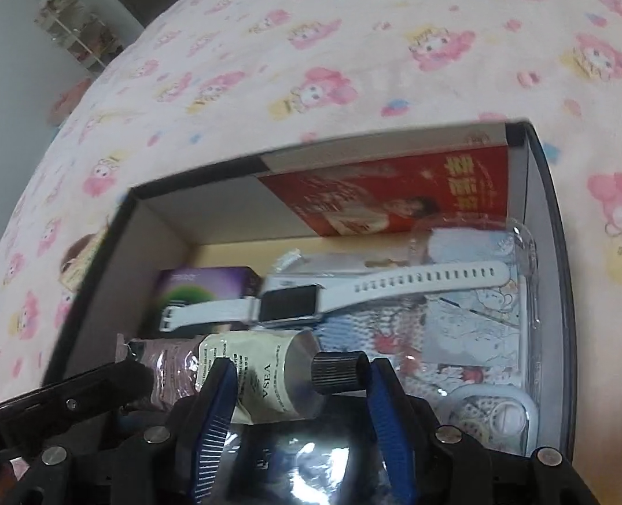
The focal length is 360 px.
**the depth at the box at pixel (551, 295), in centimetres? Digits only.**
12.7

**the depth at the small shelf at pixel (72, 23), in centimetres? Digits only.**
163.2

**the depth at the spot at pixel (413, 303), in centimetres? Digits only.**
18.2

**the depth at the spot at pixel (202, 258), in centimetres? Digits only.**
32.1

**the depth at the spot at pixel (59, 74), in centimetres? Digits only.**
174.7

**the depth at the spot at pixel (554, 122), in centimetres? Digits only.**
23.1

